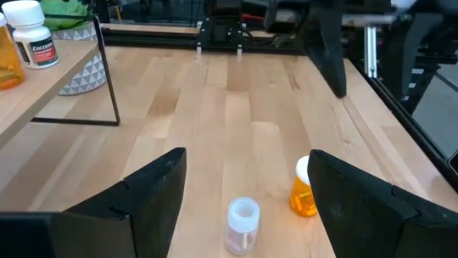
Operator: Give me the side offset to the orange white-capped bottle, measured from the fingertips.
(a) left 0.082 metres
(b) right 0.082 metres
Robot: (b) right 0.082 metres
Operator: Give me the side offset to the white cap @ column 22, row 11, measured from the fingertips.
(a) left 0.216 metres
(b) right 0.216 metres
Robot: (a) left 0.216 metres
Operator: What forward distance along the gripper's axis separates the fingertips from the orange white-capped bottle?
(a) 0.176 metres
(b) 0.096 metres
Robot: (a) 0.176 metres
Operator: Please report the distance between the lens and the white cap @ column 22, row 11.
(a) 0.113 metres
(b) 0.073 metres
(c) 0.177 metres
(d) 0.277 metres
Robot: (d) 0.277 metres
